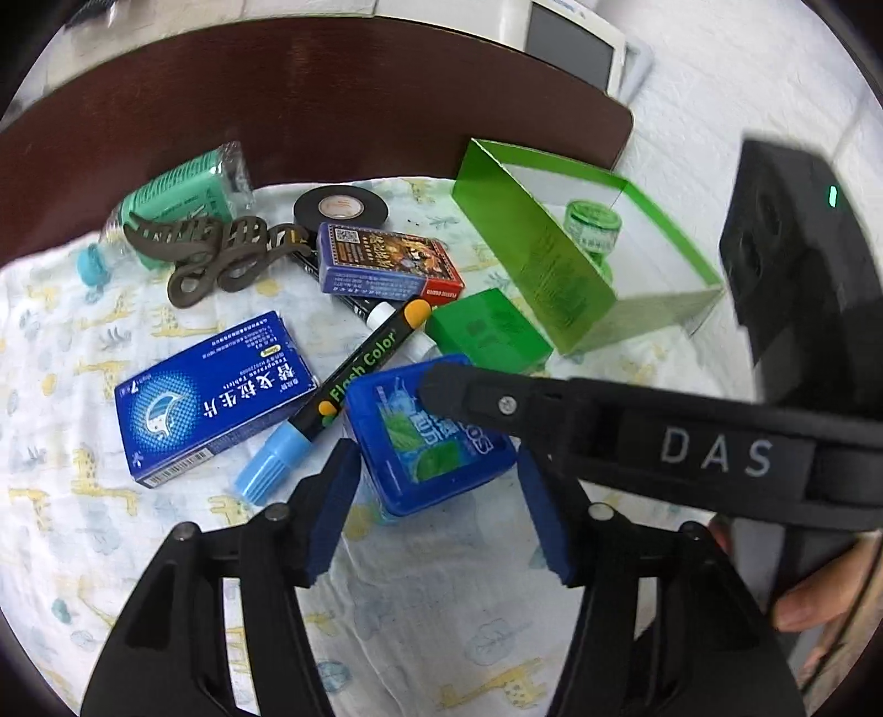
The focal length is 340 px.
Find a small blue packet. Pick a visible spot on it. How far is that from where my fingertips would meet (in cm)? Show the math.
Where the fingertips would meet: pixel (445, 451), depth ~ 13.1 cm
Small blue packet: pixel (421, 459), depth ~ 10.7 cm
Forward = object depth - fingertip depth = 10.7 - 13.1 = -2.4 cm
Right of the fingertips ~ -0.8 cm
Down from the fingertips ~ -0.3 cm
Distance = sqrt(forward**2 + right**2 + down**2) = sqrt((-2.4)**2 + (-0.8)**2 + (-0.3)**2) = 2.5 cm
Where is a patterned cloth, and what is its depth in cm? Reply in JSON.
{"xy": [442, 608], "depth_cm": 12.4}
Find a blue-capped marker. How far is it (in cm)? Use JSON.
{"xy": [292, 439], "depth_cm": 13.1}
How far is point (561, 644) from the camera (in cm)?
12.4
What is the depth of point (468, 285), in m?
0.247
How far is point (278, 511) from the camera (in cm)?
7.0
